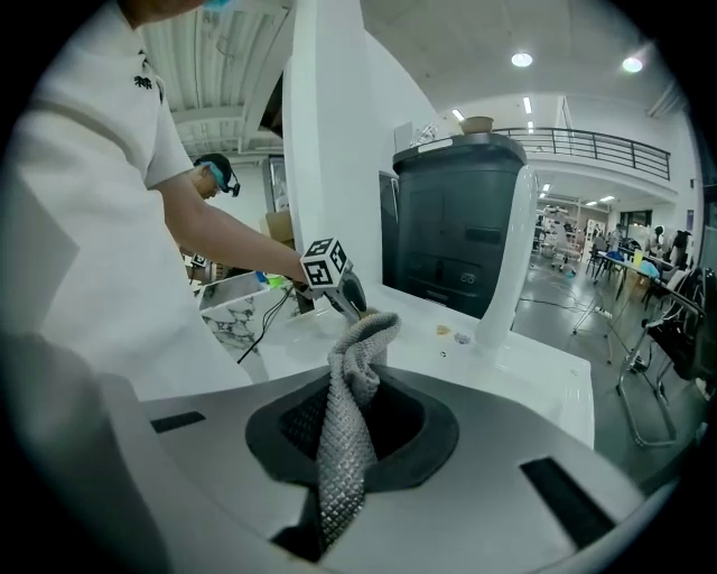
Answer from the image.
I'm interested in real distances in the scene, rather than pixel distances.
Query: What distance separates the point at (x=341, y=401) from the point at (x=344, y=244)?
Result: approximately 52.2 centimetres
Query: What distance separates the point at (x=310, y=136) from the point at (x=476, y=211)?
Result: approximately 59.0 centimetres
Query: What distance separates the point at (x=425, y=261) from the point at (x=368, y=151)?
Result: approximately 48.8 centimetres
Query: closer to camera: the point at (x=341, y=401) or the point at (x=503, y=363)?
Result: the point at (x=341, y=401)
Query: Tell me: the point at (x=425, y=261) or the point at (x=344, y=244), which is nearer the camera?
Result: the point at (x=344, y=244)
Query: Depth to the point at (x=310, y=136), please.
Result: approximately 42.2 centimetres
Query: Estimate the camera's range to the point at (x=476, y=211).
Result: approximately 47.9 centimetres
